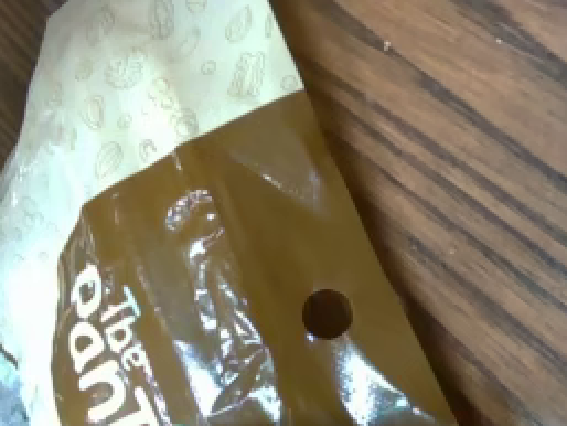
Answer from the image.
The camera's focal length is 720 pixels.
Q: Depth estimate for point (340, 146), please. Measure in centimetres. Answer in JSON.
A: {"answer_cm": 12.1}
